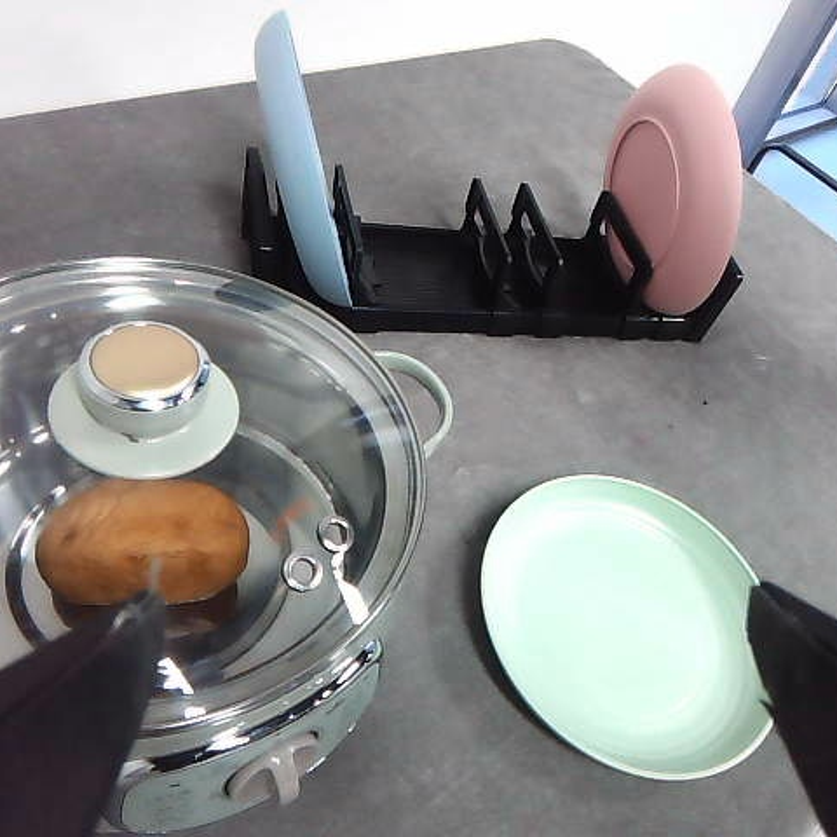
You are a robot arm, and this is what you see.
Input: Someone facing the camera is told to glance toward the green plate located at (616, 592). With 12 o'clock straight ahead, should they glance nearer 9 o'clock or 3 o'clock?
Output: 9 o'clock
Input: If the blue plate located at (283, 105) were pushed a little toward the left edge of the frame, would it get farther from the centre?
Output: yes
Input: For someone facing the lens head-on, which arm, left or right, would have to reach across their body to touch the blue plate located at (283, 105)?
Output: left
